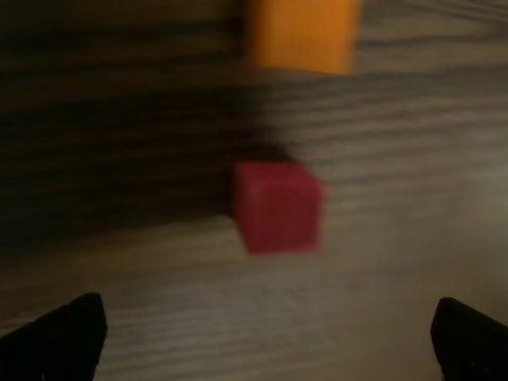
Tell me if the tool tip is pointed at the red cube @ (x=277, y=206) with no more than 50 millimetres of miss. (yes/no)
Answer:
yes
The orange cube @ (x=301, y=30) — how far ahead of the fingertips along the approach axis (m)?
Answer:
around 0.033 metres
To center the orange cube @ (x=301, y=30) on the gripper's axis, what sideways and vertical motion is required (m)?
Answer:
right 0.008 metres, up 0.073 metres
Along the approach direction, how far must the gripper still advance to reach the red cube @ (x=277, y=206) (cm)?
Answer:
around 2.4 centimetres
